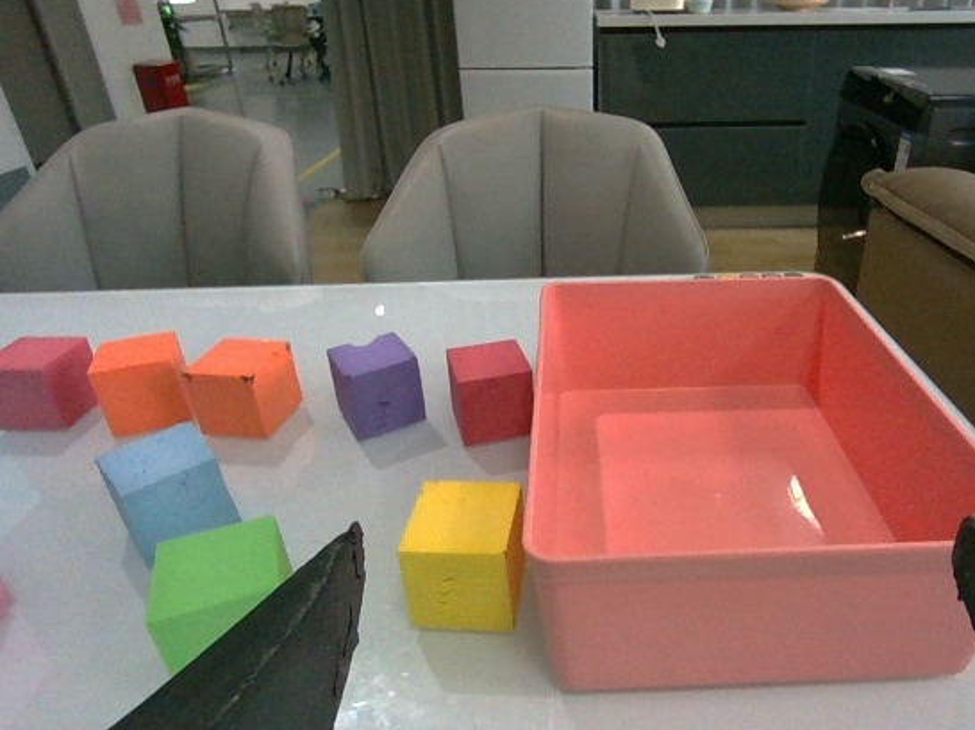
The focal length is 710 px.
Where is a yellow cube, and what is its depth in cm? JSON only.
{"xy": [463, 555], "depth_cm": 37.9}
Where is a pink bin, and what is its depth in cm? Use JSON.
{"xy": [766, 632], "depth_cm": 34.8}
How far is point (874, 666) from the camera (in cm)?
36.9
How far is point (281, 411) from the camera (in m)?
0.605
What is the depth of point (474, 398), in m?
0.554
